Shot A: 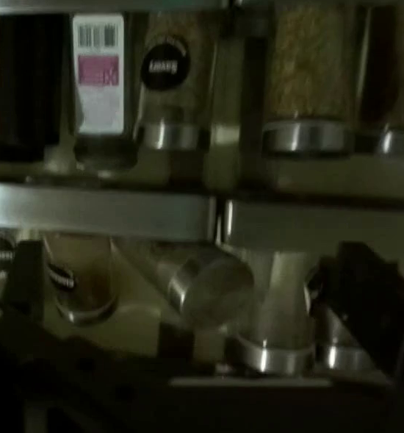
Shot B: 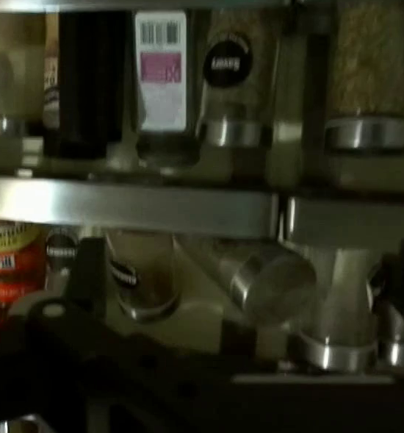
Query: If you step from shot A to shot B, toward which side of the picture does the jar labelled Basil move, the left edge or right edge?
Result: Right edge
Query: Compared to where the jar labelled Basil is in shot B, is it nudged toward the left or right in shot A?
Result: Left
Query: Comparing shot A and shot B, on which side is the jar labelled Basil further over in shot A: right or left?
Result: Left
